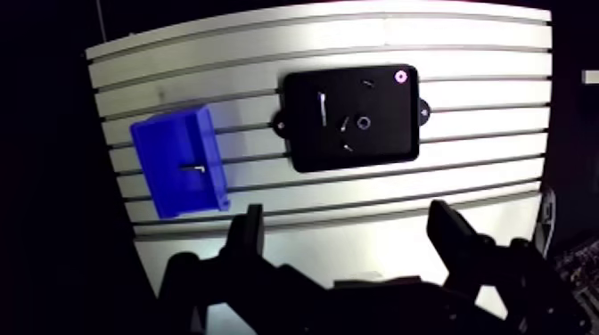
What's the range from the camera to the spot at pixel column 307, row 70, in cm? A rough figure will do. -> 48 cm
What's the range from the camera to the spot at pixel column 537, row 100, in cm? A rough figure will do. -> 48 cm
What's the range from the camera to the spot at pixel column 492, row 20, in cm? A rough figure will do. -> 44 cm
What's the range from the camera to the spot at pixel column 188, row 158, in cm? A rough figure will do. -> 53 cm
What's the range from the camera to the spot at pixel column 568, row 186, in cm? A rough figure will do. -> 146 cm
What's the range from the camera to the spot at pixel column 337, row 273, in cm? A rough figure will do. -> 60 cm
